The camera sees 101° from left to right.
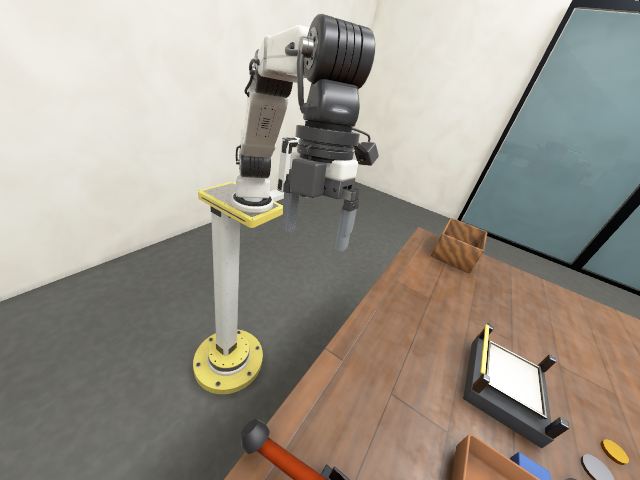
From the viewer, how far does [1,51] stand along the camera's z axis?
1169 mm

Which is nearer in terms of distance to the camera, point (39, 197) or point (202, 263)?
point (39, 197)

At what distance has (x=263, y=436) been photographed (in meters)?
0.488

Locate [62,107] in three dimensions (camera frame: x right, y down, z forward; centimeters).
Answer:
(-135.6, -69.8, 140.4)

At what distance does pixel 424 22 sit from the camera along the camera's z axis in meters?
3.197

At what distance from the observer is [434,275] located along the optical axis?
1138mm

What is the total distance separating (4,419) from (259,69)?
1.711 m

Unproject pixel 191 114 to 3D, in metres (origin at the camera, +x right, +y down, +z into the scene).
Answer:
(-0.962, -0.939, 1.996)

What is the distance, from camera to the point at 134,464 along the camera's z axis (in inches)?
41.85

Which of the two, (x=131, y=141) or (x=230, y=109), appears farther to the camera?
(x=230, y=109)

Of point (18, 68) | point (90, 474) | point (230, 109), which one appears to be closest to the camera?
point (90, 474)

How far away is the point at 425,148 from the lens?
3.697 m

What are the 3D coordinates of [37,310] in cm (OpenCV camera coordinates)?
(-161.9, 40.4, 152.8)

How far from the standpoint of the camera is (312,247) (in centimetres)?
257.9

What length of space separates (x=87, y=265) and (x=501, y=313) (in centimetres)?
243.9

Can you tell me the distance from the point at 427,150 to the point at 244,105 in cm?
253.6

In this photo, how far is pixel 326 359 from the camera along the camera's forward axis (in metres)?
0.713

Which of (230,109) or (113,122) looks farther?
(230,109)

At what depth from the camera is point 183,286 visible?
1.875 m

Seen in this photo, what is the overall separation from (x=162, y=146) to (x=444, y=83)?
327.6cm

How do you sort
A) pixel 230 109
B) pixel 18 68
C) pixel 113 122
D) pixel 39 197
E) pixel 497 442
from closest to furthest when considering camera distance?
pixel 497 442
pixel 18 68
pixel 39 197
pixel 113 122
pixel 230 109

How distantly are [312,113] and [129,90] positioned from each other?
193.5 cm

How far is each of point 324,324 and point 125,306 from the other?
126.1cm
